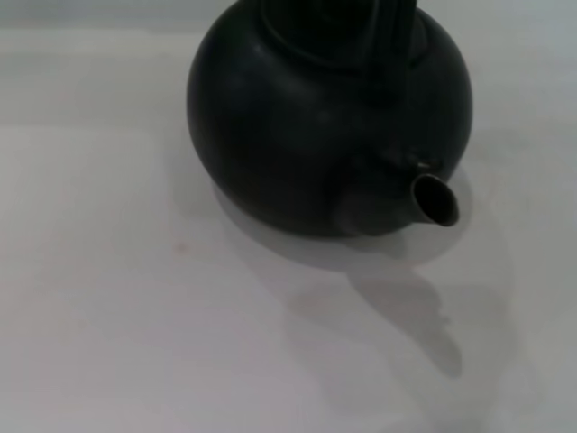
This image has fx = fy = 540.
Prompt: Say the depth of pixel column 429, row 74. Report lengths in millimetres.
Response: 224 mm

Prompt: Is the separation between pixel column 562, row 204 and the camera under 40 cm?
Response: yes

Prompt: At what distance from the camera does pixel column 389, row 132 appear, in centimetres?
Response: 20.9 cm

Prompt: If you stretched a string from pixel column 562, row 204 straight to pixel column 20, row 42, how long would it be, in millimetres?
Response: 342 mm

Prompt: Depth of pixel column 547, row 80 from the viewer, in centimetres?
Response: 39.1 cm

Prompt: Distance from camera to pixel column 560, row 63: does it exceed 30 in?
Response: no

